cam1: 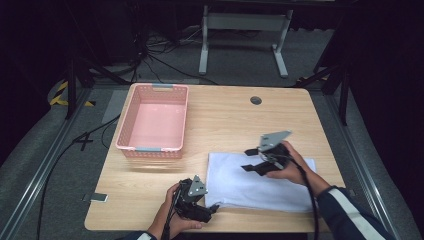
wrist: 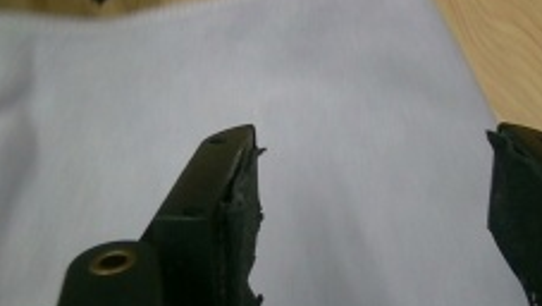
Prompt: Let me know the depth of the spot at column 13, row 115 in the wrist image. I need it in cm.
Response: 19.7

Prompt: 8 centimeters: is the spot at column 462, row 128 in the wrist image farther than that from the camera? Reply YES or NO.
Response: YES

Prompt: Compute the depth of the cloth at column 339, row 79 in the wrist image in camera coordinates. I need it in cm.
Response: 20.9

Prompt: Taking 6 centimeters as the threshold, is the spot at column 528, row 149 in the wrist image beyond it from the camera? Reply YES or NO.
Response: YES

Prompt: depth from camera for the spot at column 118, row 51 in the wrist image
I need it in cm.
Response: 21.9

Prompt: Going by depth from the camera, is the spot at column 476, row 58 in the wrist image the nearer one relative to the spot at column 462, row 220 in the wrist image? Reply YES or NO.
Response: NO

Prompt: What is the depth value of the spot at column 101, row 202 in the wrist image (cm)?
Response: 19.3

